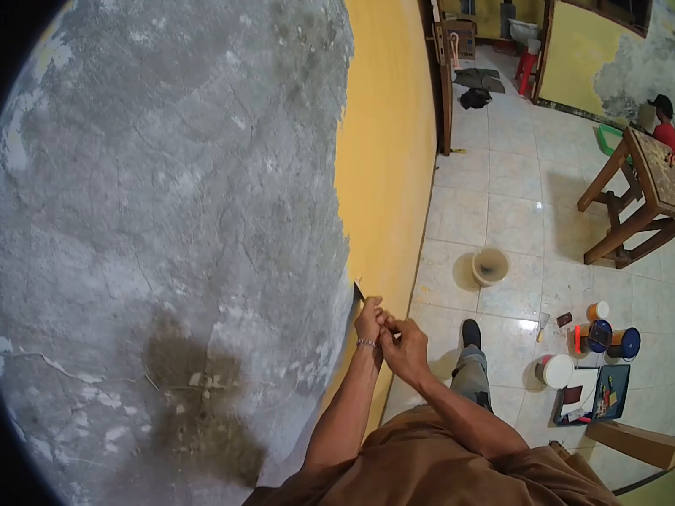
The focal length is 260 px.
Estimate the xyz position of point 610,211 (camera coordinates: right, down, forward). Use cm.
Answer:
(174.6, -28.2, 95.0)

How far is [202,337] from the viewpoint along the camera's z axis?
210 millimetres

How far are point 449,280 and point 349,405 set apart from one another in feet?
3.979

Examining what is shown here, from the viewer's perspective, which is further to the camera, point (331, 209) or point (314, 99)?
point (331, 209)

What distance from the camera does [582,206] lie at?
117.2 cm

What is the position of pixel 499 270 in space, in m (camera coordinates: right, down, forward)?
(0.862, 0.092, 1.189)

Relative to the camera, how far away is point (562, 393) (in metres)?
0.866

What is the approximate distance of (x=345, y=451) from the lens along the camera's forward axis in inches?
13.24

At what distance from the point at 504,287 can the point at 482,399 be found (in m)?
0.966

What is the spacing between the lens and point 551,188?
135.7 cm

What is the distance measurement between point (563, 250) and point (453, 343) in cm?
97.5

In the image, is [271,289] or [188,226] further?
[271,289]

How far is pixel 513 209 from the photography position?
1.416 m

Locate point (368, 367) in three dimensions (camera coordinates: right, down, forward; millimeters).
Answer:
(52, 209, 439)

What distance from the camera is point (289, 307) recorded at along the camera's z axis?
1.124ft

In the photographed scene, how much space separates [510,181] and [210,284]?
1876 millimetres

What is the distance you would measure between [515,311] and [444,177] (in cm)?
103.2

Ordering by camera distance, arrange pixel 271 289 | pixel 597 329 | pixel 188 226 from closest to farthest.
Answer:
pixel 188 226 < pixel 271 289 < pixel 597 329

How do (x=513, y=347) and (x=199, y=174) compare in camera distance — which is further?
(x=513, y=347)

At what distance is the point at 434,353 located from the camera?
1.300m

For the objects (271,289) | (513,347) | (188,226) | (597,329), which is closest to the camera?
(188,226)

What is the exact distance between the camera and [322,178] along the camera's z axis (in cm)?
37.4

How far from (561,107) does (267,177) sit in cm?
285.5
